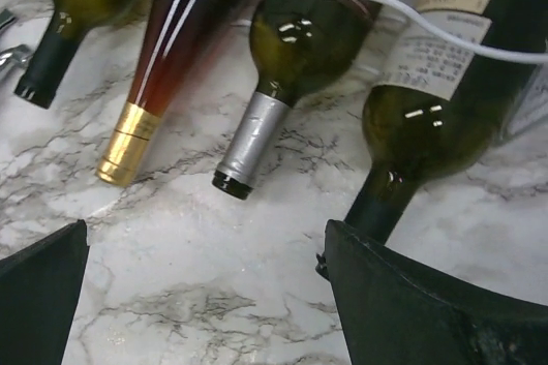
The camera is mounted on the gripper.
Which way should I slide the crop box to centre the wine bottle at (436,108), left or right?
=> Right.
Would the wine bottle at (436,108) be left of centre in a horizontally flipped copy of this image?
=> Yes.
